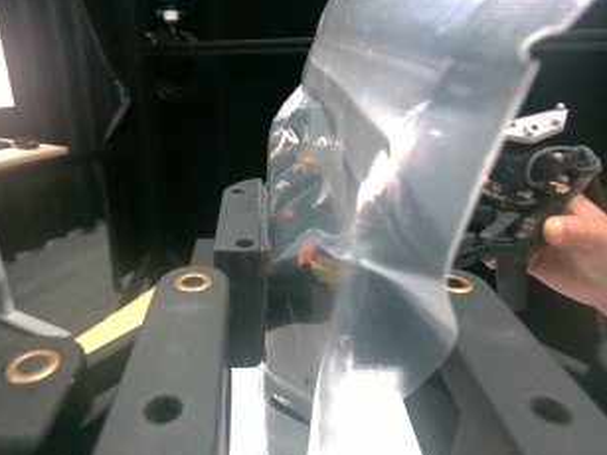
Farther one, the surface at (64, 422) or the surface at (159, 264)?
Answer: Farther: the surface at (159, 264)
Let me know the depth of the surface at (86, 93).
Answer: 2.318 m from the camera.
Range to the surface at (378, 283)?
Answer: I'd estimate 0.069 m.
